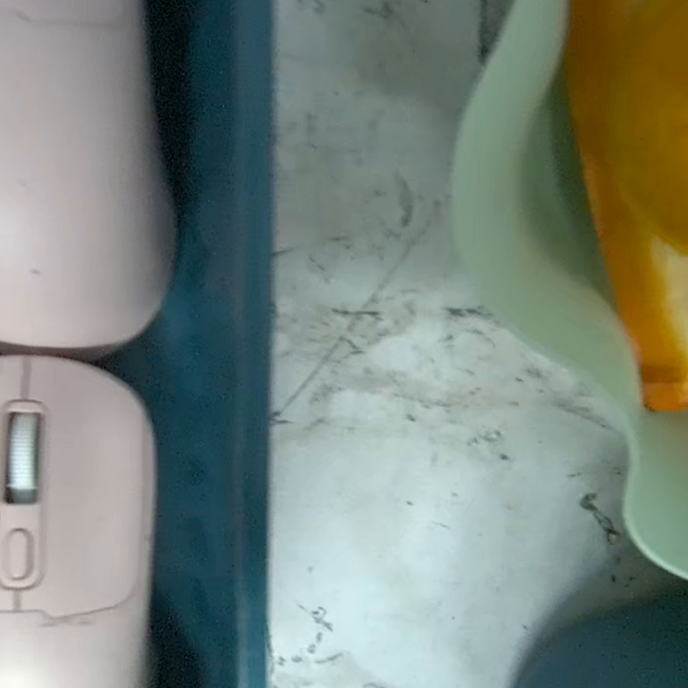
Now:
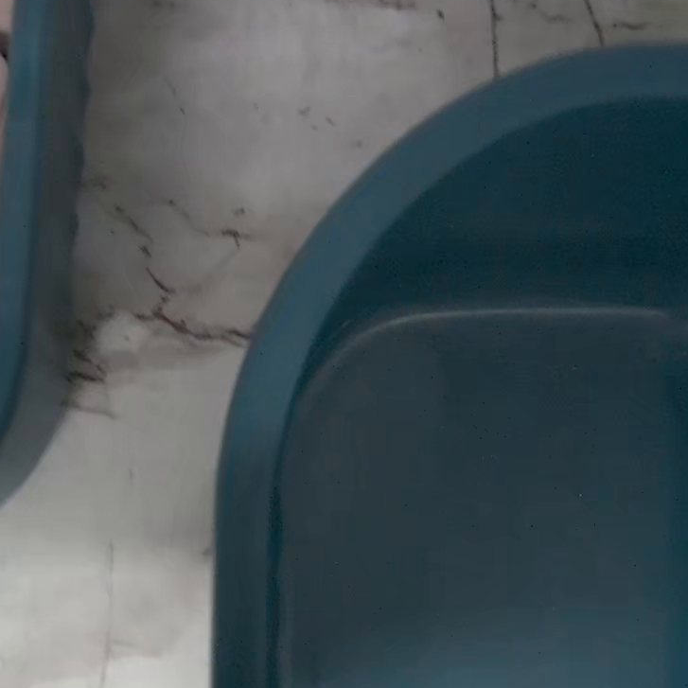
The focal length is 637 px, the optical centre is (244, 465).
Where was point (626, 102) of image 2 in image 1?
moved
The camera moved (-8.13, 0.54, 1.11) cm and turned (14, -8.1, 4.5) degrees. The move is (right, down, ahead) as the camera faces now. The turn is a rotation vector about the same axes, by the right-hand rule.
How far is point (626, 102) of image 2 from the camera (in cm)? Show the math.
Same point in image 1: it moved, so can't triangulate
Estimated depth ≈ 7.3 cm
